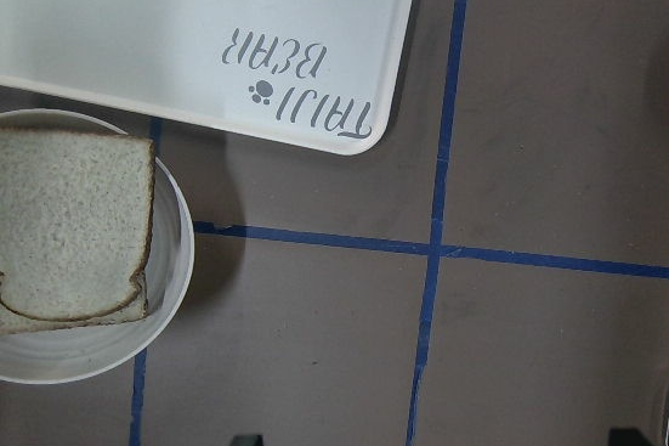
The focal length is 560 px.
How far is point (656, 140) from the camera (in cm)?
47.5
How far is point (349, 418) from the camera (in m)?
0.50
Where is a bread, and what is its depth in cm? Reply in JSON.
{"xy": [77, 191], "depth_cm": 39.8}
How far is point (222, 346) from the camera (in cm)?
49.0
